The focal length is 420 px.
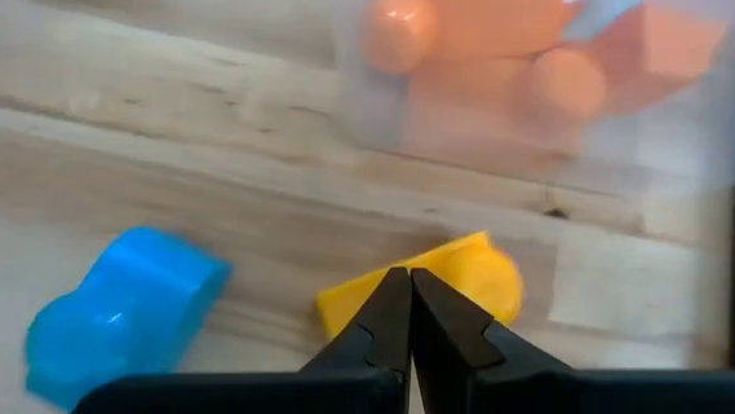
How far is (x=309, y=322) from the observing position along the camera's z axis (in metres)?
0.172

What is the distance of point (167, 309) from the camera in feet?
0.425

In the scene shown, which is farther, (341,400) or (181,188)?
(181,188)

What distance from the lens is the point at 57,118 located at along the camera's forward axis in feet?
0.570

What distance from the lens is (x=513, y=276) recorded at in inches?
6.23

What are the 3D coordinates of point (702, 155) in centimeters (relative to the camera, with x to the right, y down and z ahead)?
(16.6, -2.5, 20.4)

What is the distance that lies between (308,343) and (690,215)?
18.9 centimetres

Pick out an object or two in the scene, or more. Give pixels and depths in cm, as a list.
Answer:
- blue block [122,312]: 12.1 cm
- yellow block [477,276]: 15.3 cm

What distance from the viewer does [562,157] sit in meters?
0.196

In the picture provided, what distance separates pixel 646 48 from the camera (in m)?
0.133

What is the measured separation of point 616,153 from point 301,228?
6.02 inches

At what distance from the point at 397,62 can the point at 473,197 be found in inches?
2.75

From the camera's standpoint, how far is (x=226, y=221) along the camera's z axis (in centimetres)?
17.5

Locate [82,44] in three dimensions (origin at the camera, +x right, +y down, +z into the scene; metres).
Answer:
(-0.121, -0.069, 0.180)

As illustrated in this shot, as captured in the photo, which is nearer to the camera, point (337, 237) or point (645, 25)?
point (645, 25)

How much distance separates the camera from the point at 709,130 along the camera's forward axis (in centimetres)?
20.7

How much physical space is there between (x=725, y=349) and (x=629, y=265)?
0.059 meters
